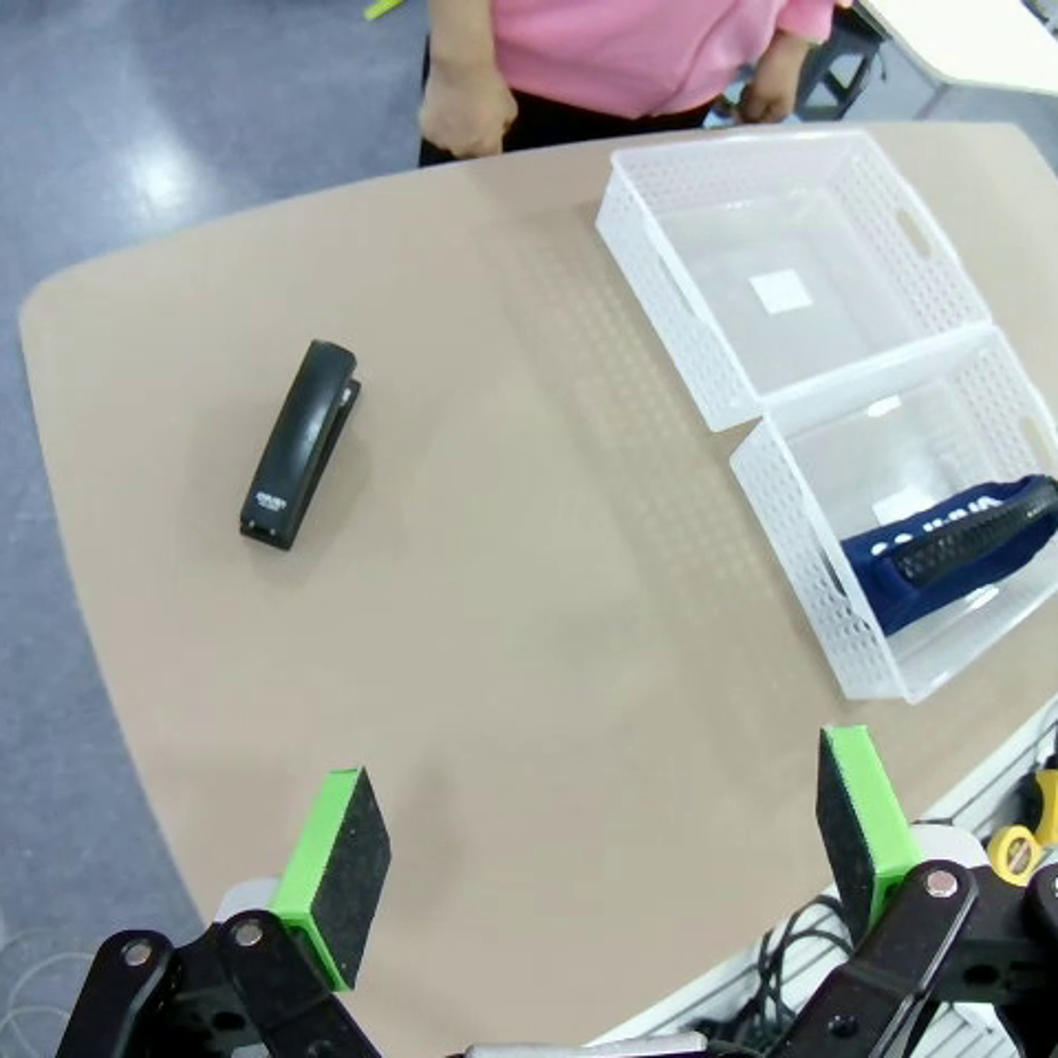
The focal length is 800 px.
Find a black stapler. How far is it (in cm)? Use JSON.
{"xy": [298, 439], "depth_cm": 43.1}
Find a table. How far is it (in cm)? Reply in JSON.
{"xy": [554, 640], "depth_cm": 49.0}
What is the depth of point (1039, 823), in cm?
68.0
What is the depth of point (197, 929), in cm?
112.3
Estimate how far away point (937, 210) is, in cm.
73.7
